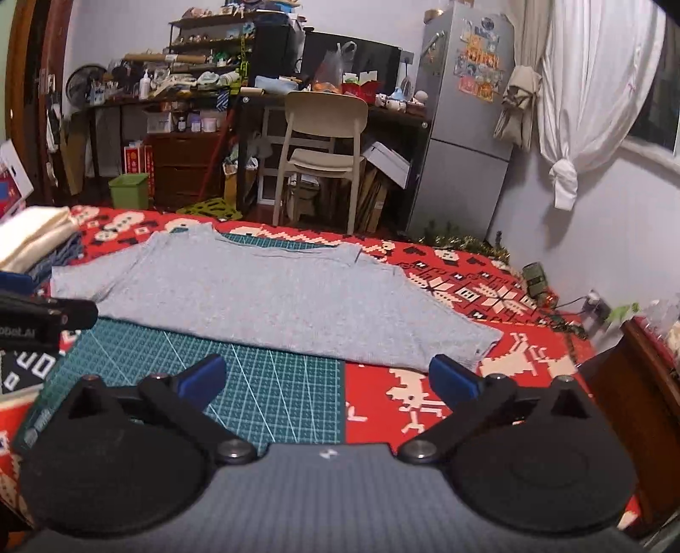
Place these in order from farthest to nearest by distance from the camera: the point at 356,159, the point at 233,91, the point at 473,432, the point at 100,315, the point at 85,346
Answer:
the point at 233,91 → the point at 356,159 → the point at 100,315 → the point at 85,346 → the point at 473,432

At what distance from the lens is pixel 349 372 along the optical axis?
0.305 meters

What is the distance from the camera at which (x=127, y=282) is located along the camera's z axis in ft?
1.159

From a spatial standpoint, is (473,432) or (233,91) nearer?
(473,432)

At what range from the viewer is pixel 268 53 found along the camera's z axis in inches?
52.02

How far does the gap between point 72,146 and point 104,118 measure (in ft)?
1.114

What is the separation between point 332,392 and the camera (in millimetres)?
282

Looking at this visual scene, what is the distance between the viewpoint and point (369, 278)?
1.432 ft

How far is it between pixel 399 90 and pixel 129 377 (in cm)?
172.7

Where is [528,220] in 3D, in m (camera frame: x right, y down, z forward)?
(1.053, -0.317, 1.395)

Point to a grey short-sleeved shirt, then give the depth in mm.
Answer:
(264, 304), 365 mm

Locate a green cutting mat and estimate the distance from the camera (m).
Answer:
(272,383), 0.280 m

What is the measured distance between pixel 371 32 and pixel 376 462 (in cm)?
222.8

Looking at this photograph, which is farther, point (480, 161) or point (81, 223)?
point (480, 161)

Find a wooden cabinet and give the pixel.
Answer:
(638, 374)

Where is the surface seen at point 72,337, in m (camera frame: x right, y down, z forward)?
(-0.289, 0.064, 0.264)

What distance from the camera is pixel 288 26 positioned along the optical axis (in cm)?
124.7

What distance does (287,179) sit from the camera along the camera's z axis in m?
1.880

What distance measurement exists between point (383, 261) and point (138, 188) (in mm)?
1636

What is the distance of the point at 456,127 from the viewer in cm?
139.6
